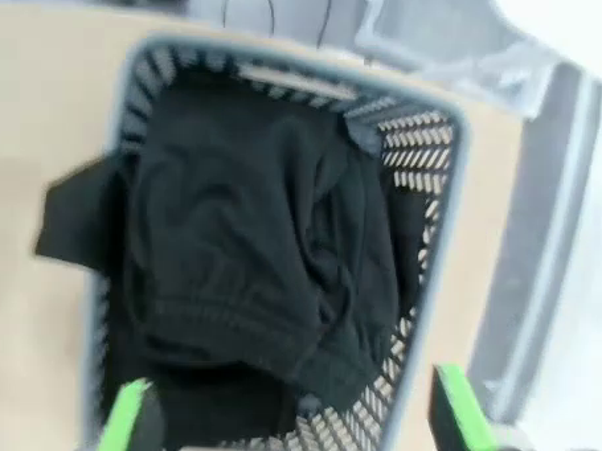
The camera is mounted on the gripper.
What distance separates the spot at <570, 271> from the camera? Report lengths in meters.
1.517m, roughly.
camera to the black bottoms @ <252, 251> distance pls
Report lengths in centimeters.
I'd say 24.1cm.
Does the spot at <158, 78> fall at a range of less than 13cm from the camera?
no
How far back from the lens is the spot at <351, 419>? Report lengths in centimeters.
Looks like 39.4cm.
